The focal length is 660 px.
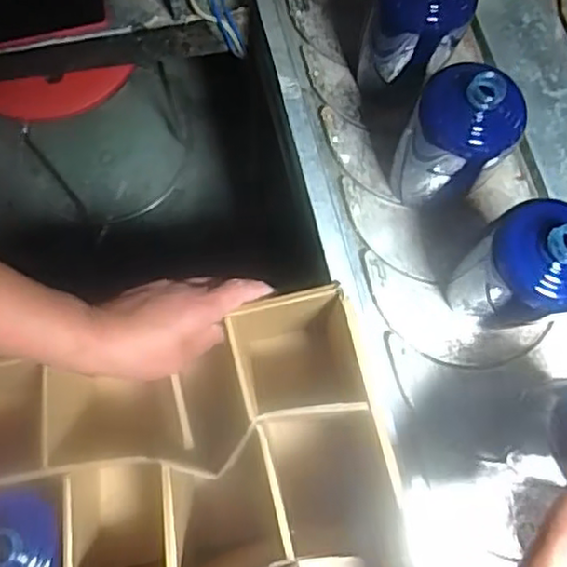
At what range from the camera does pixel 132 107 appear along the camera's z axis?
4.381 ft

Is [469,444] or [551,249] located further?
[469,444]

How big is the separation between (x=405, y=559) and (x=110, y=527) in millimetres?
264

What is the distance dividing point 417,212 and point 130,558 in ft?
1.351

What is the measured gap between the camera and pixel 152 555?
654 millimetres

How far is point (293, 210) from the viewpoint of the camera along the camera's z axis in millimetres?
1312

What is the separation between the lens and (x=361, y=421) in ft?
2.202

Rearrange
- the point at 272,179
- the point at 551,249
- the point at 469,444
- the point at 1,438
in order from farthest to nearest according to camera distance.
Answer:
the point at 272,179 → the point at 1,438 → the point at 469,444 → the point at 551,249

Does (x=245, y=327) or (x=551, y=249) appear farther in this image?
(x=245, y=327)

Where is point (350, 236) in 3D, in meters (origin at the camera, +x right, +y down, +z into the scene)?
(0.063, -0.047, 0.634)

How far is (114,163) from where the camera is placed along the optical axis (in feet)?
4.342

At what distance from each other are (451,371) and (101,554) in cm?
35.3

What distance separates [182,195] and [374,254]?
2.540ft

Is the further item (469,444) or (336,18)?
(336,18)

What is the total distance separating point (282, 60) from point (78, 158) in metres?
0.779

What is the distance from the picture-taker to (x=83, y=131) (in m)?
1.321

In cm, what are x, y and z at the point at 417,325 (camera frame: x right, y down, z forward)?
(12.0, 3.3, 62.1)

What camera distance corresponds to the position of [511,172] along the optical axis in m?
0.657

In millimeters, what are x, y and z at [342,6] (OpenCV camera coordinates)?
(63, -294, 668)

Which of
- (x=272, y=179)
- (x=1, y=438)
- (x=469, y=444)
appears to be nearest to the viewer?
(x=469, y=444)

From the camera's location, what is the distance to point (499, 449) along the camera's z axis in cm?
59.7

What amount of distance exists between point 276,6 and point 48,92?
431 millimetres

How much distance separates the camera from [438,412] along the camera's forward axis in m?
0.598
